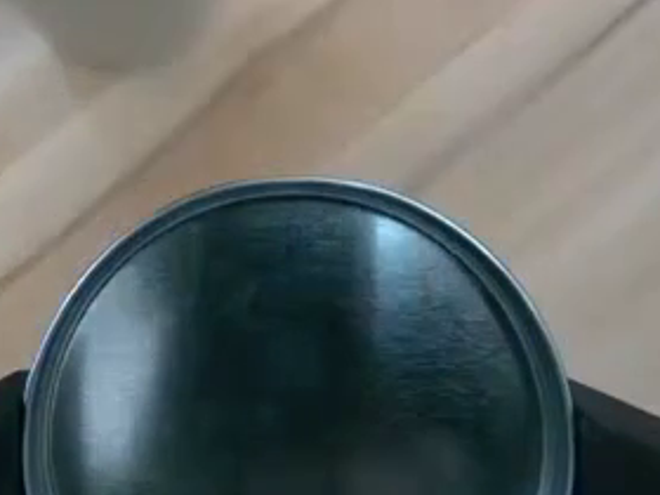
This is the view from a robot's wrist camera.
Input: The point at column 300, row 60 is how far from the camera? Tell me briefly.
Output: Somewhere near 340 millimetres.
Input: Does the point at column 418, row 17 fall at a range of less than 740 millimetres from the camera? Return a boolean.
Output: True
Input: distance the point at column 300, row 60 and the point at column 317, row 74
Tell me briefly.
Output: Close to 10 millimetres.
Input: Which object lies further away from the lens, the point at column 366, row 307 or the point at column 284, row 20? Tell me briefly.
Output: The point at column 284, row 20 lies farther out.
